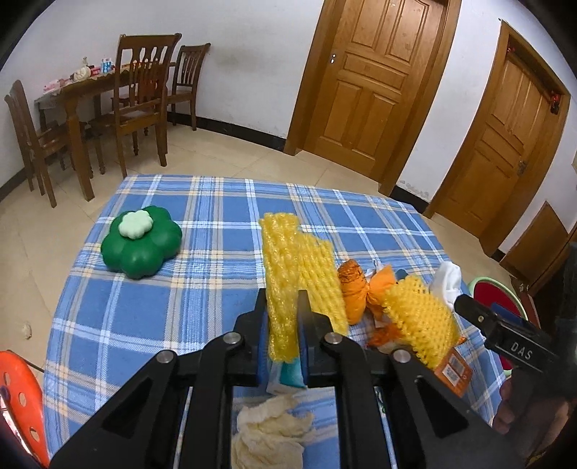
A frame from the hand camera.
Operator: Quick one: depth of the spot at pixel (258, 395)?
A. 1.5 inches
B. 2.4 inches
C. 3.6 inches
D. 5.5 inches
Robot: D.
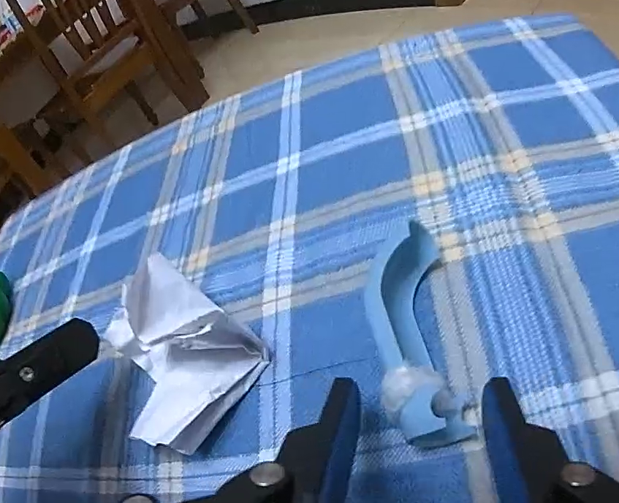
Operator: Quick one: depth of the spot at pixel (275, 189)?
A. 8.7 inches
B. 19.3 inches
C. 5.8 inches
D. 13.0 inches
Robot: A.
